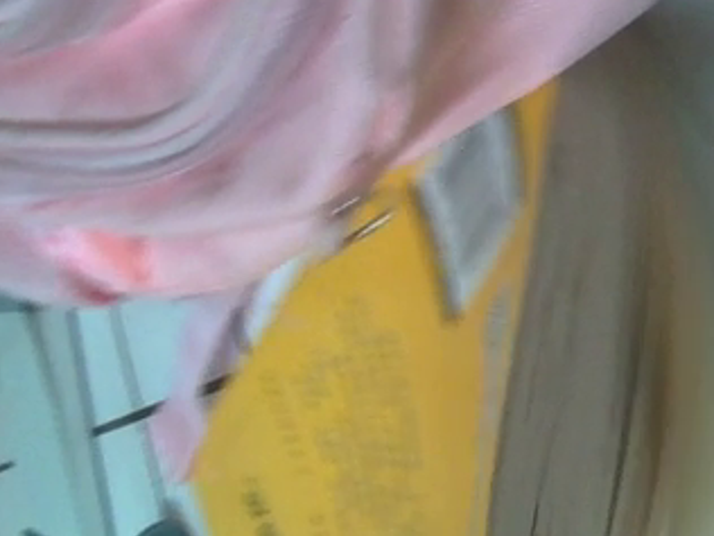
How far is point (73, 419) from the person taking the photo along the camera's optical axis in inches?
16.52

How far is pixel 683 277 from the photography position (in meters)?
0.136

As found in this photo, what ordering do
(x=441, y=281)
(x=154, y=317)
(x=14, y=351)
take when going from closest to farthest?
1. (x=441, y=281)
2. (x=154, y=317)
3. (x=14, y=351)

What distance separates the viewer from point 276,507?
24.3 centimetres

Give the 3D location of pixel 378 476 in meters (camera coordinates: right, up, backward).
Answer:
(0.005, -0.049, -0.207)

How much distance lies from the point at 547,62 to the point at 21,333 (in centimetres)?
39.5

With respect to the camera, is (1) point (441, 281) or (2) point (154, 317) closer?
(1) point (441, 281)

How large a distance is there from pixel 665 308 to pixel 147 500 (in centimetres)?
28.4

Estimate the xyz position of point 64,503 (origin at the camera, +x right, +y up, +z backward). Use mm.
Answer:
(-137, -112, -437)

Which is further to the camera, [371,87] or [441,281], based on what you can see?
[441,281]

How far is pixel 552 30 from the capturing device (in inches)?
5.29

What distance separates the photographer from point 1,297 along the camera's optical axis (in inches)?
18.75

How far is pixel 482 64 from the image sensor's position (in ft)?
0.465

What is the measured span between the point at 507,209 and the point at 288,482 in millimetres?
110

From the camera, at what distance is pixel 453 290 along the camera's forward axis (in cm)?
17.9

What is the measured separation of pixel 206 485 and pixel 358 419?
82mm

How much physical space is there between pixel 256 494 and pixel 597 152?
156 millimetres

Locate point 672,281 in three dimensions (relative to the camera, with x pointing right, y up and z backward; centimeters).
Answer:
(4.9, -0.2, -13.5)

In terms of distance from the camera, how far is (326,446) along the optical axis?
8.78 inches

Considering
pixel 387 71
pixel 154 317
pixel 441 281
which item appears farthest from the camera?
pixel 154 317

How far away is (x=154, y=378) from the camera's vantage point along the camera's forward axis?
34.5 centimetres

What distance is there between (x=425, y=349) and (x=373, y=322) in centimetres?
1.8
